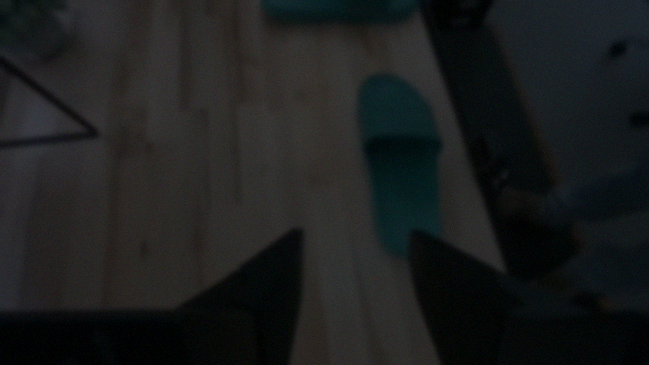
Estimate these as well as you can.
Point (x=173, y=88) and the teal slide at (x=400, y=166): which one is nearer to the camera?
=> The teal slide at (x=400, y=166)
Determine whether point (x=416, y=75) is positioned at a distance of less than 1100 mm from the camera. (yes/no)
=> Yes
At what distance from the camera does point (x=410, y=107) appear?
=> 429 mm
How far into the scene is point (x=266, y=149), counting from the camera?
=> 465 mm
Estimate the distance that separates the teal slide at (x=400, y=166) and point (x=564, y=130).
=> 1426 mm
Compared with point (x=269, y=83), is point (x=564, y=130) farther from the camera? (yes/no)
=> Yes
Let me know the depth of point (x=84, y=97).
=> 491 mm
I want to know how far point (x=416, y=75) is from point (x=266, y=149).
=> 261 mm
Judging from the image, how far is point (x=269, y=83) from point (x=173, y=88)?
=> 145 mm
